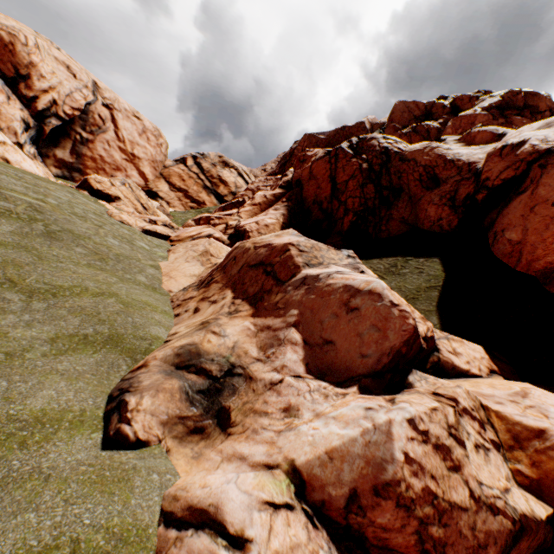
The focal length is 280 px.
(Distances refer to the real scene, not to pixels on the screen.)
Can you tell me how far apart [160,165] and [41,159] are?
765 inches

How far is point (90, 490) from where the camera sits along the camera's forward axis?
555cm

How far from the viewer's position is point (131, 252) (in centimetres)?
1794

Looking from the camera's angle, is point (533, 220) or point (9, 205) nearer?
point (9, 205)

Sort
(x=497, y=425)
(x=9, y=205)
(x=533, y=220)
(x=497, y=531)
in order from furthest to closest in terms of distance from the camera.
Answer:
(x=533, y=220), (x=9, y=205), (x=497, y=425), (x=497, y=531)

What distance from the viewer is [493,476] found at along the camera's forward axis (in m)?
6.98

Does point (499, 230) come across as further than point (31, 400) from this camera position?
Yes

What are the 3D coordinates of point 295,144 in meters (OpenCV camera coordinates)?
(4.40, -31.39, 65.44)

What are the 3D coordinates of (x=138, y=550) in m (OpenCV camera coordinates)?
(-2.56, 5.03, 5.10)

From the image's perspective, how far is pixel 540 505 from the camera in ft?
23.8

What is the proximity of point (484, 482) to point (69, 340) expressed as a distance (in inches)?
485

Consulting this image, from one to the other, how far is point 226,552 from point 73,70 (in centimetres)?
4867

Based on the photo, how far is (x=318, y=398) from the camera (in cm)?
779

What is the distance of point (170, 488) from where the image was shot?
6277 mm

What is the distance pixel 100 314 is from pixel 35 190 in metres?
13.5

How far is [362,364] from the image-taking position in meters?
8.42

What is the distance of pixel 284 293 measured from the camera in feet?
37.0

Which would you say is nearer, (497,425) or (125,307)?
(497,425)

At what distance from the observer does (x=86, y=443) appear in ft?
21.0

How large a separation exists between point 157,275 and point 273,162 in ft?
200

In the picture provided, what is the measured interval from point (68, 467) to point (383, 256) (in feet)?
74.4

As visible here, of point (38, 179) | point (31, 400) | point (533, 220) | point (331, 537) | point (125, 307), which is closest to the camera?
point (331, 537)

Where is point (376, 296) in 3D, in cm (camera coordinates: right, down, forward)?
(325, 64, 909)
